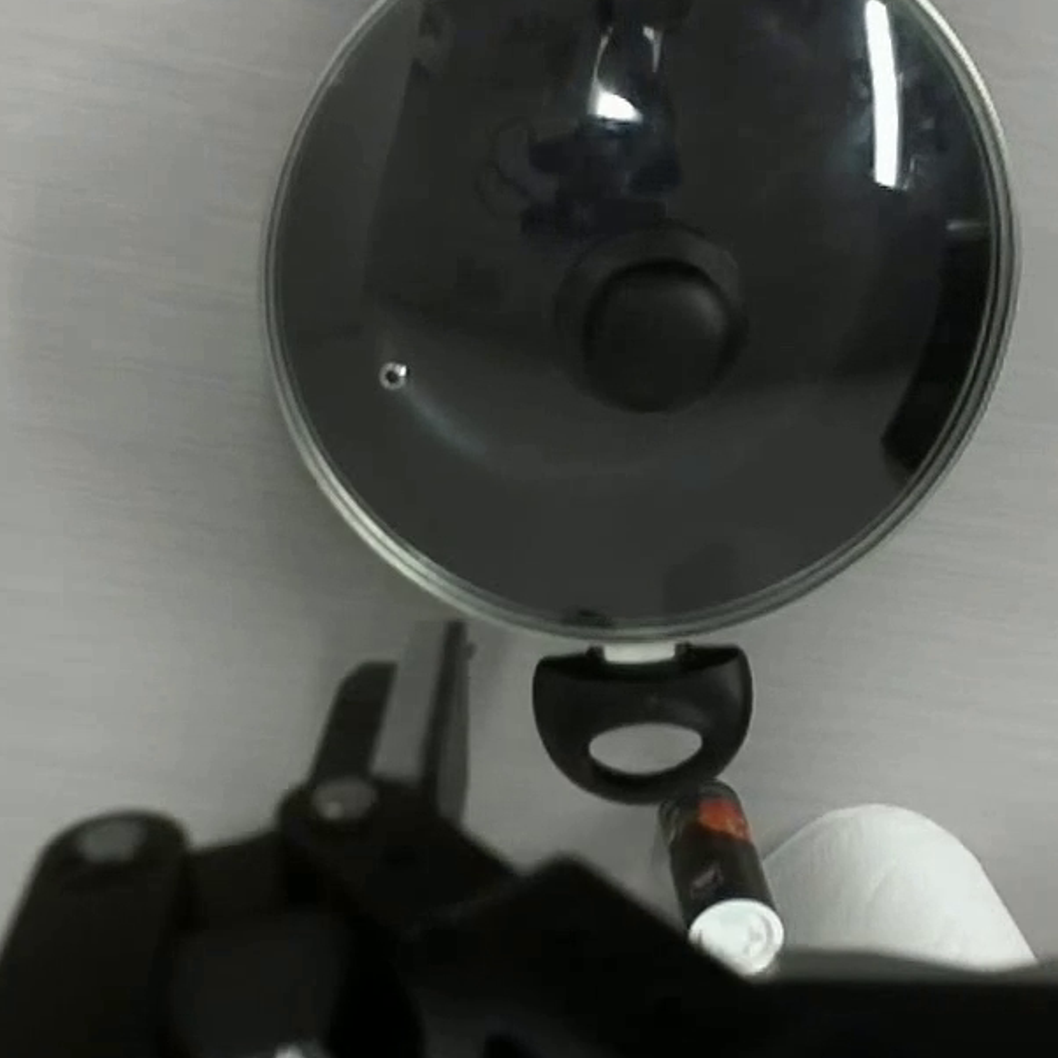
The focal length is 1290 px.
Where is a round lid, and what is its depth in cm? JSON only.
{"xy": [644, 243], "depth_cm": 41.7}
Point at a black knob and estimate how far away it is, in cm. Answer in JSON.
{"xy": [659, 317], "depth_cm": 39.8}
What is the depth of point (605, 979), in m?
0.087
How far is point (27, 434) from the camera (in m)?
0.556
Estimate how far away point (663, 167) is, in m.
0.420
